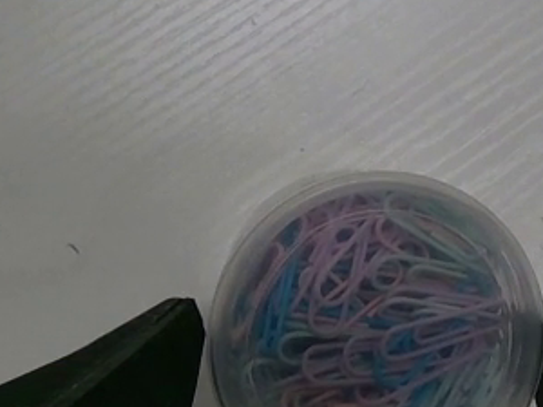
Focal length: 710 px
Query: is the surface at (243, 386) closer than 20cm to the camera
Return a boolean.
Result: True
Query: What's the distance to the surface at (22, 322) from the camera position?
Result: Approximately 16.7cm.
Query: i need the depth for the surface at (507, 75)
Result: Approximately 16.6cm.
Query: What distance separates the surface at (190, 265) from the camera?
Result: 16.7cm, roughly.
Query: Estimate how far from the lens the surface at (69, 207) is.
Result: The depth is 16.6cm.
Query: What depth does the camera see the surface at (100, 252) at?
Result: 16.7cm from the camera.
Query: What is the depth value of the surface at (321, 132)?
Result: Depth: 16.6cm.
